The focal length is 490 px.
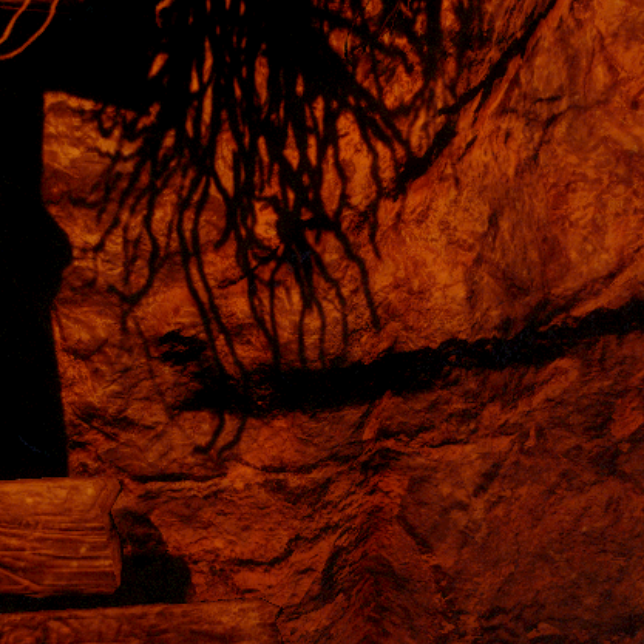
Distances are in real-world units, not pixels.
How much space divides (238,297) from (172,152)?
0.45 metres

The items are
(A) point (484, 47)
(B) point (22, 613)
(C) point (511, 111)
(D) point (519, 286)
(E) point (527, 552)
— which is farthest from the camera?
(E) point (527, 552)

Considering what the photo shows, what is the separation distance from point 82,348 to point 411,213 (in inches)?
39.5

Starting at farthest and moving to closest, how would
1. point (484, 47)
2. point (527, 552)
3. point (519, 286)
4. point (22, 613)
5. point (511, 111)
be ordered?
point (527, 552) > point (519, 286) > point (511, 111) > point (484, 47) > point (22, 613)

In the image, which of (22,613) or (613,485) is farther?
(613,485)

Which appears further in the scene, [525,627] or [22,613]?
[525,627]

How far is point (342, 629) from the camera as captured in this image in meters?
1.70

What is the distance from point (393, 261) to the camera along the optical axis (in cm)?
142

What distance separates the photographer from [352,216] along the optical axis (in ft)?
4.47

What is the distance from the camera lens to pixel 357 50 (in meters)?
1.27

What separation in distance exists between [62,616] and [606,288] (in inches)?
67.6

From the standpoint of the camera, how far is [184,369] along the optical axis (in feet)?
4.86

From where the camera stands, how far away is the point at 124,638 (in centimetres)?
102

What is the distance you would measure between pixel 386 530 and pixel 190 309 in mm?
983

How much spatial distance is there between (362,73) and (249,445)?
1.07m

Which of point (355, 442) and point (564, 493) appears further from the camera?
point (564, 493)

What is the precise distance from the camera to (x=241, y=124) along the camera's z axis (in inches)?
56.4

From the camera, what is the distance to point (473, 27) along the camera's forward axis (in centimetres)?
127

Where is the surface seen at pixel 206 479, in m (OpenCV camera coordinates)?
(-0.37, 0.50, 1.52)

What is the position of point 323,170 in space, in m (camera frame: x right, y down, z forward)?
(0.00, -0.40, 1.36)

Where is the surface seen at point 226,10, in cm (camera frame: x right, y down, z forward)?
(-26, -84, 138)

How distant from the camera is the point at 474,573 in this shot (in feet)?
5.28

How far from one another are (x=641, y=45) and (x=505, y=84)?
47cm
